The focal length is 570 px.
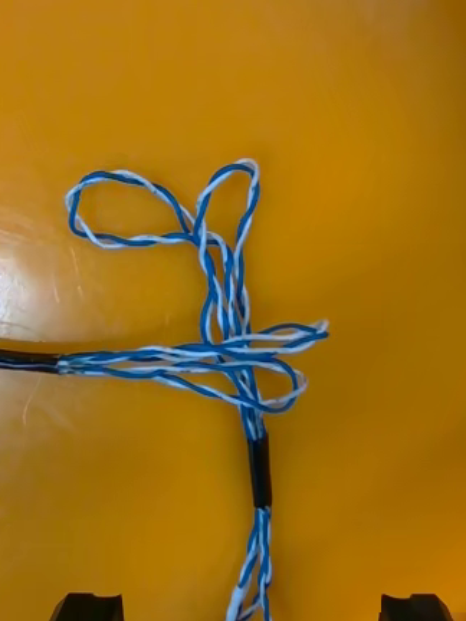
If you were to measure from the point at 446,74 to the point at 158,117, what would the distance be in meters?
0.062

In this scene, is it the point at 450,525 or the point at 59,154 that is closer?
the point at 59,154

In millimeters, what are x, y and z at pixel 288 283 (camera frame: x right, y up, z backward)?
(13, 6, -132)

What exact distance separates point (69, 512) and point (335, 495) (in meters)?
0.070

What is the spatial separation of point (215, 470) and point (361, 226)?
0.231ft

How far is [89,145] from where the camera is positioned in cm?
12.5

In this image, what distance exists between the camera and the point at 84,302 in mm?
134

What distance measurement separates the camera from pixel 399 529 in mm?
147

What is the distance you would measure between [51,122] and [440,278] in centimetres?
9.3

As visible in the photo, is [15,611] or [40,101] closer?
[40,101]

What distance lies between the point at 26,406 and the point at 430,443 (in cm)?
10.2

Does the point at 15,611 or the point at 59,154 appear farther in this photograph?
the point at 15,611

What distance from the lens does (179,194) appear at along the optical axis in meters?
0.127

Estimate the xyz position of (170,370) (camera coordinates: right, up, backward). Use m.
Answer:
(-0.015, -0.014, -0.134)

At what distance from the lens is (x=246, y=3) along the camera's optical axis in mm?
118

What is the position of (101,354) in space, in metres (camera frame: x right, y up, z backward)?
(-0.031, -0.011, -0.136)

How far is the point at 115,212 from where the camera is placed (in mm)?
128

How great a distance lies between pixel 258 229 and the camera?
0.422ft

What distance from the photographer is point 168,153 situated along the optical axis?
0.125 metres

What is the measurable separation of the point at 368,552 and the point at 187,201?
0.103 metres

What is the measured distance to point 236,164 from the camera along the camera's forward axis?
125mm
